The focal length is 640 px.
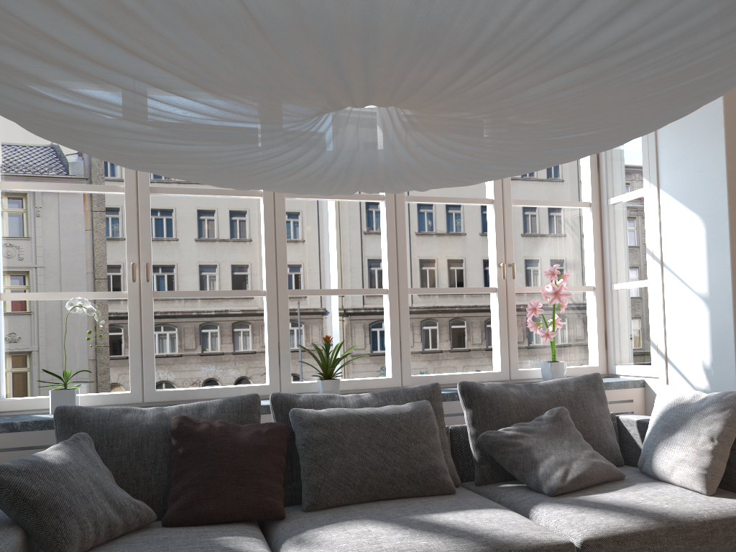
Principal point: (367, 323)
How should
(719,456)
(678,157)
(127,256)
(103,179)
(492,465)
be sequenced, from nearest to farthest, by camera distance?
1. (719,456)
2. (492,465)
3. (127,256)
4. (678,157)
5. (103,179)

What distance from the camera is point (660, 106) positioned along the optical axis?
1021 millimetres

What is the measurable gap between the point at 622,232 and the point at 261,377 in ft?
118

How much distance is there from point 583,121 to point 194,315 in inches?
2302

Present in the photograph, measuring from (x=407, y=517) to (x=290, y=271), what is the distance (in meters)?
55.6

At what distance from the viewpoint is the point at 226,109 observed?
35.4 inches

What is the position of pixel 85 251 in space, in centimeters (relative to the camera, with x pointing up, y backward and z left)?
(635, -5563, 2475)

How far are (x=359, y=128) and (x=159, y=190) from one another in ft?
7.63

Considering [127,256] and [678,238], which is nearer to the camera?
[127,256]

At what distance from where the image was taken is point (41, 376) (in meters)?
54.7

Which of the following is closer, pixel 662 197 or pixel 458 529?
pixel 458 529

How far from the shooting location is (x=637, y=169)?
53157 millimetres

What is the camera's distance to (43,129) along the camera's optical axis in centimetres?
107

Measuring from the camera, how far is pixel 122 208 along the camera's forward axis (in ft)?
187

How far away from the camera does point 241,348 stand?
57123 mm

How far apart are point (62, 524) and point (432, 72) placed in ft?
6.16

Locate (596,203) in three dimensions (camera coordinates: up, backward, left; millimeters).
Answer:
(763, -4016, -1446)

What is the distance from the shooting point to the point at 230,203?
188ft

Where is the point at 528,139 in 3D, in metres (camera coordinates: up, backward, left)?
(0.32, -1.09, -0.28)

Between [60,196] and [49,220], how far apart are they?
2.26m

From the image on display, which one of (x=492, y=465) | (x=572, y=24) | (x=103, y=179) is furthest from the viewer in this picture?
(x=103, y=179)

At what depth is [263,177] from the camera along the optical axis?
1283mm

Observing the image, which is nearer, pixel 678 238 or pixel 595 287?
pixel 678 238
